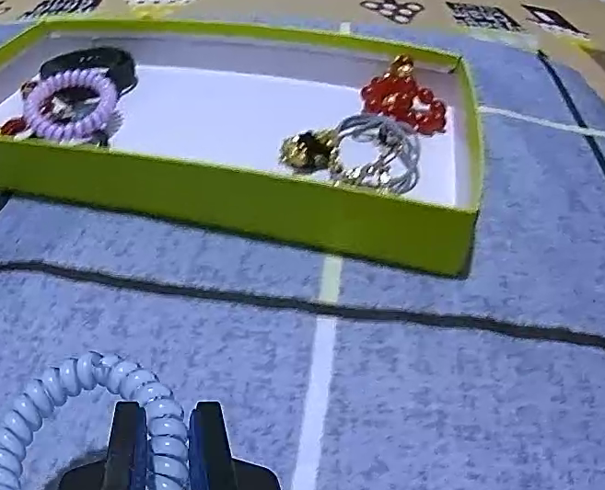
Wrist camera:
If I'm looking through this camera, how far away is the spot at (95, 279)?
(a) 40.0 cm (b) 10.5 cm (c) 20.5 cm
c
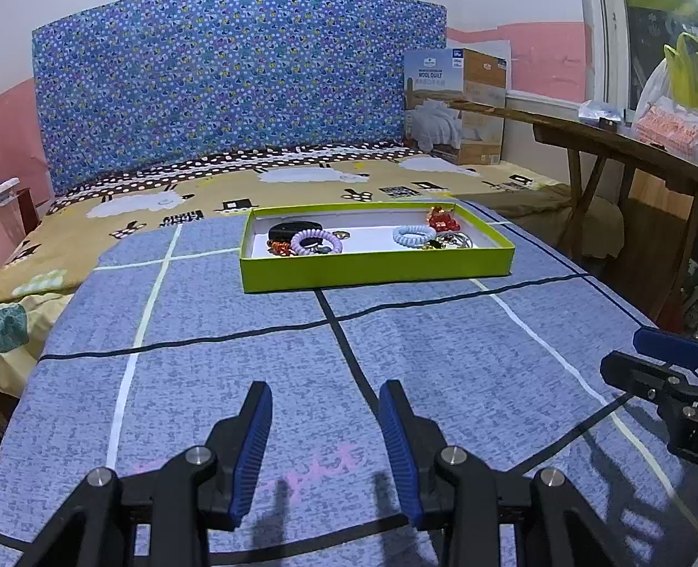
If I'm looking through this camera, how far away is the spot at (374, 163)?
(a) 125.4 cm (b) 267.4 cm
a
